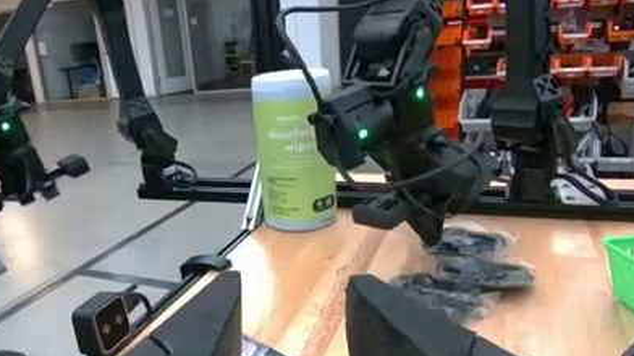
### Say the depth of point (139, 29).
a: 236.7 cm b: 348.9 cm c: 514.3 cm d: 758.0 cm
c

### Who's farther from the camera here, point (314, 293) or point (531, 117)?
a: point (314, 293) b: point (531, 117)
b

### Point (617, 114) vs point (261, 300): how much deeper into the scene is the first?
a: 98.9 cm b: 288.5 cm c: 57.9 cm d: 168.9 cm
d

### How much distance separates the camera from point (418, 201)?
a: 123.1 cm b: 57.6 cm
b

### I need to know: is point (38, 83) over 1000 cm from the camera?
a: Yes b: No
b

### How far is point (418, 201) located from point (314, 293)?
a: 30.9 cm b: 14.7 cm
b

